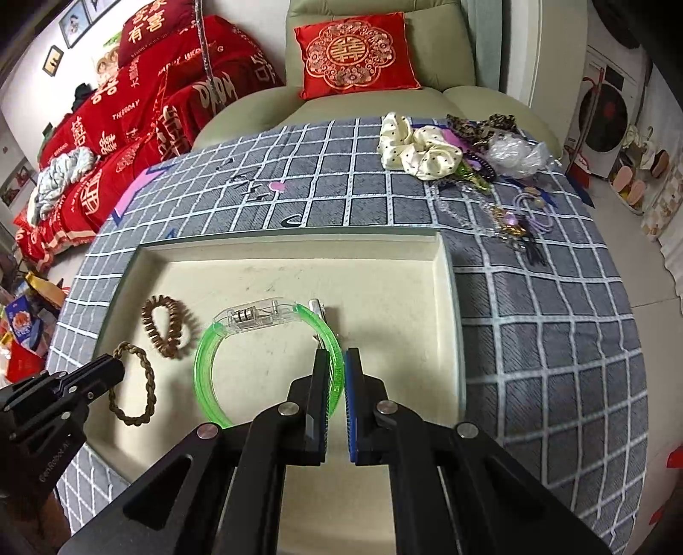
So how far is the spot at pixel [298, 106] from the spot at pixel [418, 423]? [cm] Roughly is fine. 92 cm.
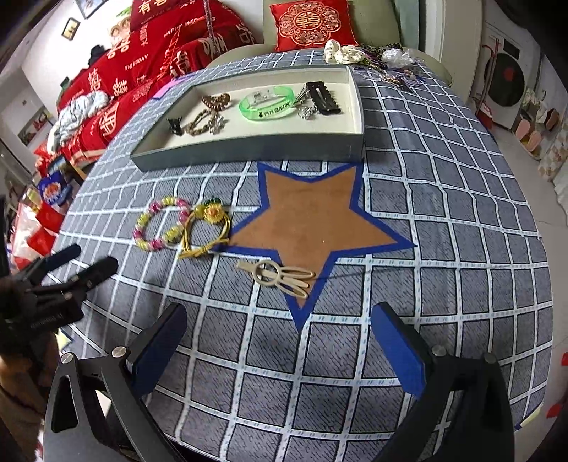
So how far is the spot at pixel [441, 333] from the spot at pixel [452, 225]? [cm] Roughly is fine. 9 cm.
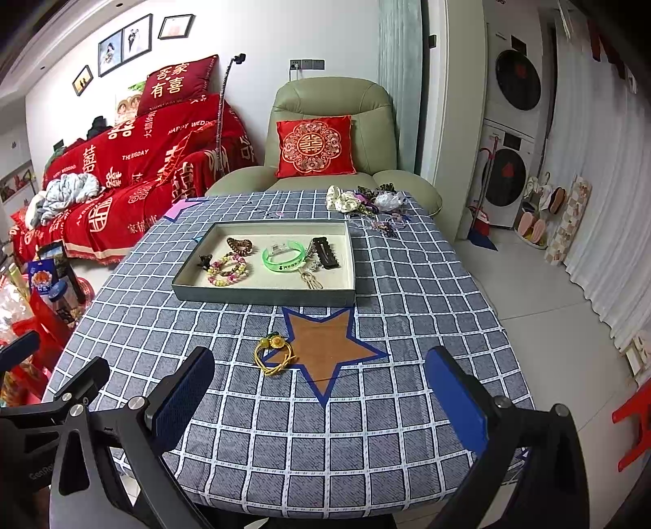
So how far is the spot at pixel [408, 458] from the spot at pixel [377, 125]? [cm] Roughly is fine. 150 cm.
